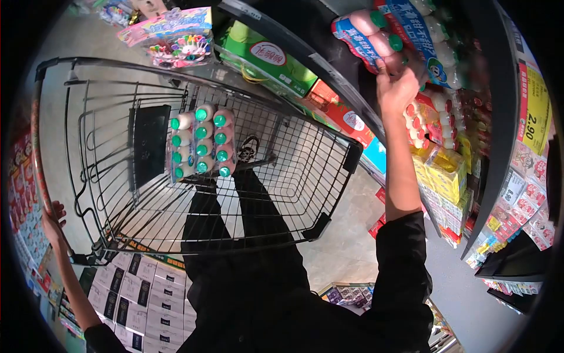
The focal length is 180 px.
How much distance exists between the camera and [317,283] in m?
1.91

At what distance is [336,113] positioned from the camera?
59.9 cm

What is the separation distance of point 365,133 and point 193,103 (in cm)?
68.5

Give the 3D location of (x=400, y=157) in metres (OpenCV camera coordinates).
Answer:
(0.197, -0.037, 0.258)

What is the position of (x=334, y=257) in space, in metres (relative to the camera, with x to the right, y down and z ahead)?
(0.555, 0.866, 1.820)

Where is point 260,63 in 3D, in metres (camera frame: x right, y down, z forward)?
(-0.072, -0.359, 0.474)

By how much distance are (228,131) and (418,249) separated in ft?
1.75

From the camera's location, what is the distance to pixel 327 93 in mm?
560

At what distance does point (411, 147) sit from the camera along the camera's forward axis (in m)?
0.44

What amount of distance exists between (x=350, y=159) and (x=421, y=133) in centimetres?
21.1

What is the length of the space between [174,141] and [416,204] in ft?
2.00

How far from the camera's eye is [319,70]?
327 mm

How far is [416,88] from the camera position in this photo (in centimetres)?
22.1

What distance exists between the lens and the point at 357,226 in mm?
1695

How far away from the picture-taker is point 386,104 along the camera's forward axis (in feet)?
0.85

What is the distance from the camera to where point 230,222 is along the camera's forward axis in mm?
1075

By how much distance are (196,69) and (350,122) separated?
0.83 m
